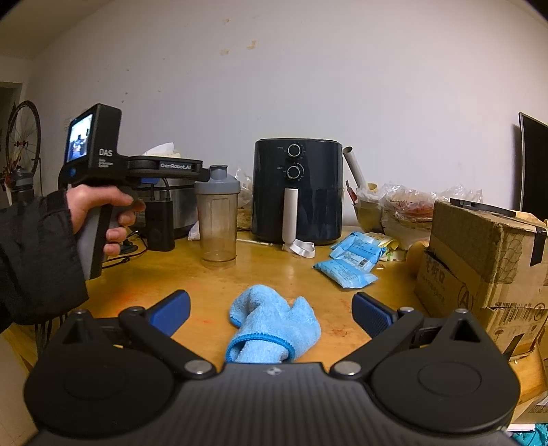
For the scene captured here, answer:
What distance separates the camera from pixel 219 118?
1.100 meters

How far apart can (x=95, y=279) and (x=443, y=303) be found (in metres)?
0.603

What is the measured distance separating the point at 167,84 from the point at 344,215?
111.7 centimetres

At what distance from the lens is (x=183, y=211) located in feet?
2.332

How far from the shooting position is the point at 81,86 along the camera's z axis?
1.214 metres

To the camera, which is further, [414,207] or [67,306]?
[414,207]

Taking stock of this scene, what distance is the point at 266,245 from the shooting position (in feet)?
2.266

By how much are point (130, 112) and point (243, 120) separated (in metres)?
0.713

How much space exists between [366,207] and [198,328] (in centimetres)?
63.5

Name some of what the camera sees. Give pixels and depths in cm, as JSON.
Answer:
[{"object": "table", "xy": [212, 281], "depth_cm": 45.3}, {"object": "blue cloth", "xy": [274, 323], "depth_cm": 22.7}, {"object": "black air fryer", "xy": [302, 192], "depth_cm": 65.0}]

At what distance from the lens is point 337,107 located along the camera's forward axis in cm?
98.8

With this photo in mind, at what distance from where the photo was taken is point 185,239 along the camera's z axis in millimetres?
722

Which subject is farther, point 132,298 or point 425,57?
point 425,57

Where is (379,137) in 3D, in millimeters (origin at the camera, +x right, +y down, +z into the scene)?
(465, -408, 980)

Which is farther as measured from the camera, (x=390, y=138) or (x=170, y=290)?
(x=390, y=138)

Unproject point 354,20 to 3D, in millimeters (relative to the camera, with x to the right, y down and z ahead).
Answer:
(395, -1011, 854)

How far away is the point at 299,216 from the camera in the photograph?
66.0 cm

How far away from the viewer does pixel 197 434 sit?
34mm
